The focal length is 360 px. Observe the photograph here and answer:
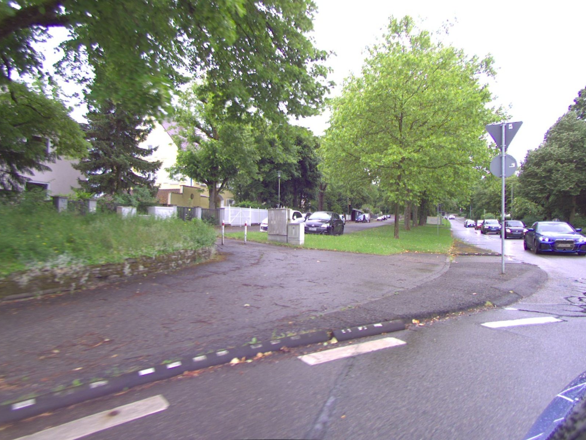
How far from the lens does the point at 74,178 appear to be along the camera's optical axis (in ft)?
76.7

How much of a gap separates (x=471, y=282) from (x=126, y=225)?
8116mm

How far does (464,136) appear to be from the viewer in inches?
711

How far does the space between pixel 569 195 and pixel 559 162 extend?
904cm

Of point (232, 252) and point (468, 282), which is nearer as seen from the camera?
point (468, 282)

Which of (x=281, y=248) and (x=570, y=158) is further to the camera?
(x=570, y=158)

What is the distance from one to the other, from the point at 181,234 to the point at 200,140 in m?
18.8

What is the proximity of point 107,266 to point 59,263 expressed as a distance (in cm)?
83

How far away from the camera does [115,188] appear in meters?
21.9

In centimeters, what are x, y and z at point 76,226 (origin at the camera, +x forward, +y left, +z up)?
(725, 443, -13)

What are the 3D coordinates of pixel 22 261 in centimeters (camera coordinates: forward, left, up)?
(542, 416, -61)

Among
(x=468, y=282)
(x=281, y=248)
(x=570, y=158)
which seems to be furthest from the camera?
(x=570, y=158)

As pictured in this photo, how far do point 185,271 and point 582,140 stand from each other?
50.7 meters

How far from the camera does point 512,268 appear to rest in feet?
33.7

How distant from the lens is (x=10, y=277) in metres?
5.17

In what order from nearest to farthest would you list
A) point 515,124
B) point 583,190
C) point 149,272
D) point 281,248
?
point 149,272, point 515,124, point 281,248, point 583,190

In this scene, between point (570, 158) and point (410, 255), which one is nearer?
point (410, 255)

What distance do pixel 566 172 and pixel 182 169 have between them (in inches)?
1683

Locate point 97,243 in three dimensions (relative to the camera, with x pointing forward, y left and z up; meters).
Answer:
(6.90, 3.80, -0.44)

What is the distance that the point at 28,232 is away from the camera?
5.99 meters

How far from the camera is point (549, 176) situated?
4491 cm

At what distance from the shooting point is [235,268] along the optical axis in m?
8.73

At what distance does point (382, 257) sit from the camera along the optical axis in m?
12.4
